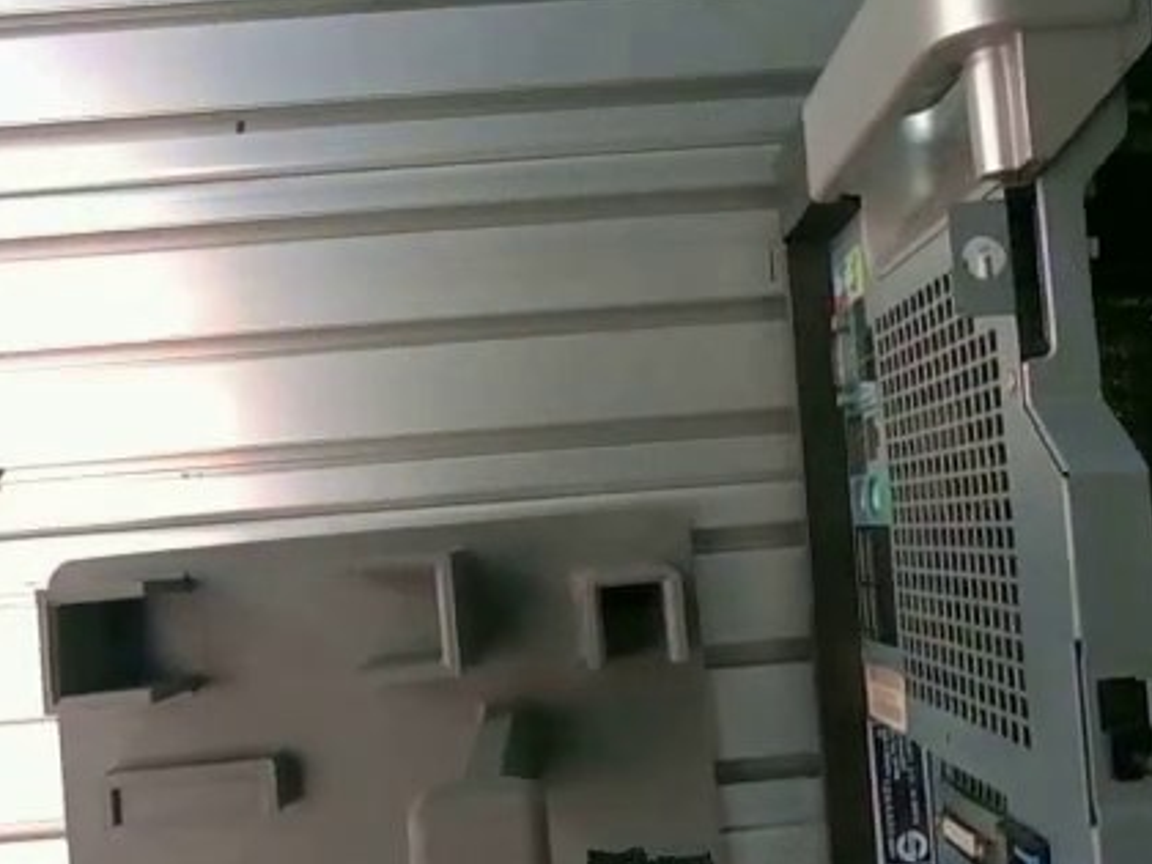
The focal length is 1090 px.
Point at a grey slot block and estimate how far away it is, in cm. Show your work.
Pixel: (231, 788)
Edges: (110, 801), (293, 785)
Span in the image = √((293 − 110)² + (801 − 785)²) = 184 px
Actual span ≈ 5.9 cm
Depth = focal length × actual span ÷ span in the image = 1090 × 5.9 ÷ 184 = 35.0 cm
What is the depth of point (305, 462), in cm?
37.4
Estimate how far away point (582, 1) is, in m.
0.38
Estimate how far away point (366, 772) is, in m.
0.36
